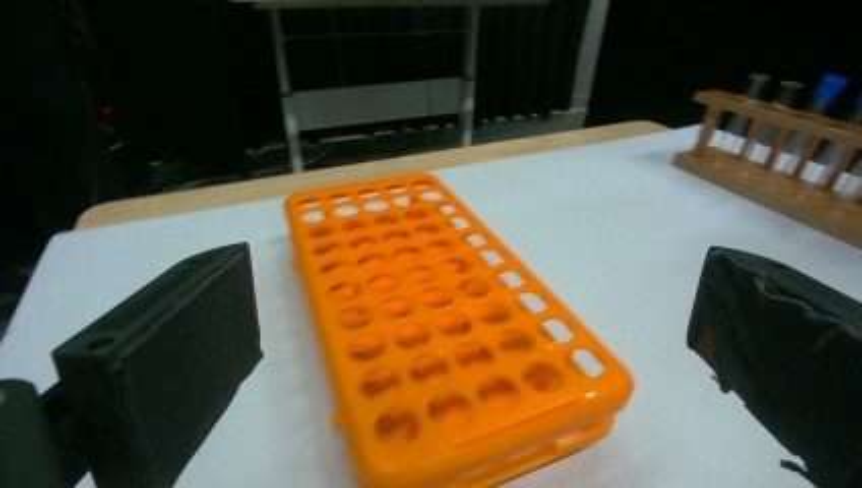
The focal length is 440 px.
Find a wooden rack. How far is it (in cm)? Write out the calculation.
Pixel: (806, 200)
Edge pixels: (766, 206), (797, 109)
Span in pixels = √((797 − 766)² + (206 − 109)²) = 102 px
Physical span ≈ 9.3 cm
Distance = focal length × physical span / span in pixels = 440 × 9.3 / 102 = 40.1 cm
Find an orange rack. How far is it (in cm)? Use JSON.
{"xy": [480, 385], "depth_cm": 19.0}
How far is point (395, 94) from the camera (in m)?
1.81
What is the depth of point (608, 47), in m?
1.46
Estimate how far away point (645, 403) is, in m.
0.24
